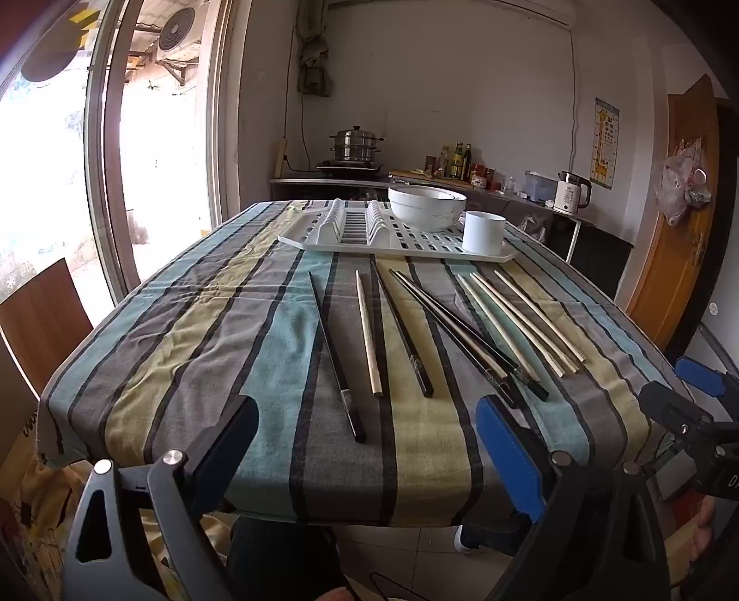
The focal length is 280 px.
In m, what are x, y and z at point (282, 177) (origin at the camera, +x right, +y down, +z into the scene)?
(-0.454, -0.775, 1.391)

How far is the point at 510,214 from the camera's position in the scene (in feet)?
5.390

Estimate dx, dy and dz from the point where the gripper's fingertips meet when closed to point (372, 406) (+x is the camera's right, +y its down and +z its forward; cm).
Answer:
(0.5, 2.2, 4.8)

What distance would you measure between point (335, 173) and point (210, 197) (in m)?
0.653

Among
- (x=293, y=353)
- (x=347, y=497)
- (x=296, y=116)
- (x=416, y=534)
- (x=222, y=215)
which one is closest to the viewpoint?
(x=347, y=497)

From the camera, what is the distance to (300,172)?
1.533m

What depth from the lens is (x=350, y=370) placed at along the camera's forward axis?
20.7 cm

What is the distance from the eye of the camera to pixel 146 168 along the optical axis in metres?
1.847

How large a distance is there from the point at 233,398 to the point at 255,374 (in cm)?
2.8

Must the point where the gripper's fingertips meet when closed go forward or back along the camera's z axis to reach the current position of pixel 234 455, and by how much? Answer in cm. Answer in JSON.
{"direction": "back", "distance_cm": 4.6}

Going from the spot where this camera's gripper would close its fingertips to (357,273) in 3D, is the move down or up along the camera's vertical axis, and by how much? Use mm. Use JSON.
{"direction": "up", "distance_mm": 87}

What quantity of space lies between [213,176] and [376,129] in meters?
1.067

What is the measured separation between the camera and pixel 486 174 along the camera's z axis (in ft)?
4.963

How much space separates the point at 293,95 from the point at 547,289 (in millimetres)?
1731

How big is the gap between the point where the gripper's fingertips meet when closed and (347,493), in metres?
0.060

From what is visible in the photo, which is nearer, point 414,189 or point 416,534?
point 414,189

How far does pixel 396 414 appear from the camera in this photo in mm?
174

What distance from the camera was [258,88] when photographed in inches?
38.66

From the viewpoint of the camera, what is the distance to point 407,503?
133 millimetres

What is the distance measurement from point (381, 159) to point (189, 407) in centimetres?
185.3

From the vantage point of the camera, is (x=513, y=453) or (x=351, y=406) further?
(x=351, y=406)

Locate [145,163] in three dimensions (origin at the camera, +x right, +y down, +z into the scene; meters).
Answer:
(-2.121, -1.486, 1.815)

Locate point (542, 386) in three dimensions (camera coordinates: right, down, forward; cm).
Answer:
(14.8, 5.7, 19.9)

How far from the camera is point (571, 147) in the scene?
1281 mm

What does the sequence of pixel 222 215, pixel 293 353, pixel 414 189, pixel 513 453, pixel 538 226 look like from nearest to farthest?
pixel 513 453 → pixel 293 353 → pixel 414 189 → pixel 222 215 → pixel 538 226

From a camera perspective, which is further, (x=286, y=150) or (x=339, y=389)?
(x=286, y=150)

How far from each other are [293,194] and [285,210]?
3.408ft
